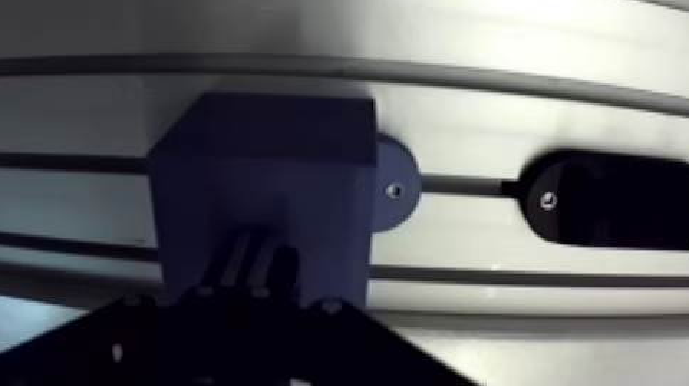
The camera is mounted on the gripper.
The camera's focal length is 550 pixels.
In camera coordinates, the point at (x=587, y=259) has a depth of 25.9 centimetres.
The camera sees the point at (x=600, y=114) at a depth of 22.6 centimetres.
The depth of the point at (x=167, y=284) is 19.1 centimetres.
